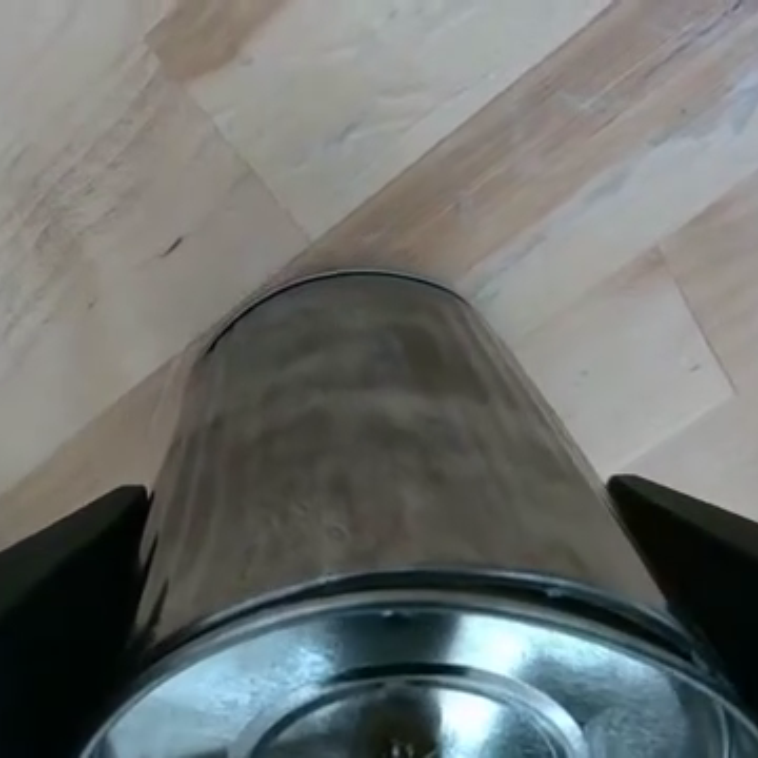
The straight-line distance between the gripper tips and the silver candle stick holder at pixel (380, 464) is 3.1cm.
